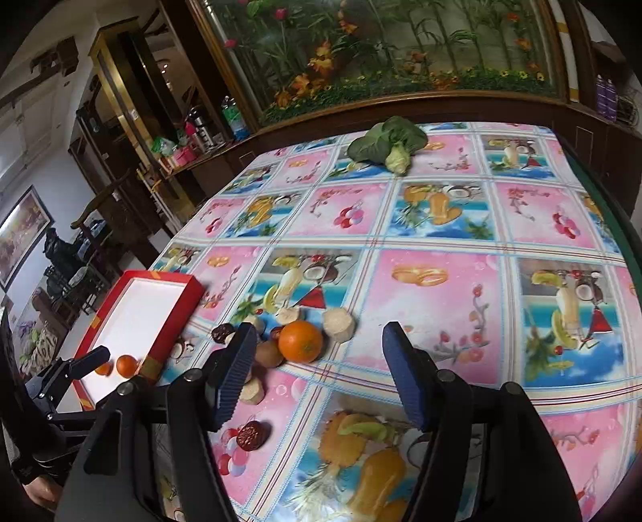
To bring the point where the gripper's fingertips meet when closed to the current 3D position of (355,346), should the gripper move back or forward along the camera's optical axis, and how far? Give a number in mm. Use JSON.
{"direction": "forward", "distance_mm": 63}

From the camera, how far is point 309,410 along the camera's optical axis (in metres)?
0.17

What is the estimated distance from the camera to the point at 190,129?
1596mm

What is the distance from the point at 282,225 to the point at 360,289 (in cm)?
18.5

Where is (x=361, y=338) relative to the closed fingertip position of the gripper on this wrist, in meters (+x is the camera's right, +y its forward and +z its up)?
(0.035, 0.067, -0.024)

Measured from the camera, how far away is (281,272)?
0.29 m

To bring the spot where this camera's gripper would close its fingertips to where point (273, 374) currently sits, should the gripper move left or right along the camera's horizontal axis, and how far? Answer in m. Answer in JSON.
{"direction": "left", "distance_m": 0.040}

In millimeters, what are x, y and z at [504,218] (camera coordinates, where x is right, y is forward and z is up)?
(215, 222, 53)

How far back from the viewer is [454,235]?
23.4 cm

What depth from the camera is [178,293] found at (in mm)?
331

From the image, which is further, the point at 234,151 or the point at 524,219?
the point at 234,151

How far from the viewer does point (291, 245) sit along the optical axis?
0.32 meters

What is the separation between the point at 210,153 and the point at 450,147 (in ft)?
5.20

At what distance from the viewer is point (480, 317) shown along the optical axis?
166 mm

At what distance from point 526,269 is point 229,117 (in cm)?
162.0

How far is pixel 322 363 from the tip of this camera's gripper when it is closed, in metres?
0.08

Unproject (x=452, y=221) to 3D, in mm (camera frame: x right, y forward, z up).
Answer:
(153, 250, 49)

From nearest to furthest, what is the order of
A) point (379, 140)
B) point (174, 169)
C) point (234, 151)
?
point (379, 140) → point (234, 151) → point (174, 169)

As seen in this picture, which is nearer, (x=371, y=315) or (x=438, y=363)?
(x=438, y=363)

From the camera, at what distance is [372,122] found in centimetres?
105.2

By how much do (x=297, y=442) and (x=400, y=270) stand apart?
178 millimetres

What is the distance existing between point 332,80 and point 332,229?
3.815ft

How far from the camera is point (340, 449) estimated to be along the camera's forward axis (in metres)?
0.14

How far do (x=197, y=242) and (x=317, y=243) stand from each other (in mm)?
273

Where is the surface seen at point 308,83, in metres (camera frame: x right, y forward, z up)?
(-0.053, 1.054, 0.963)

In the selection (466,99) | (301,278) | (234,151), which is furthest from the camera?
(234,151)
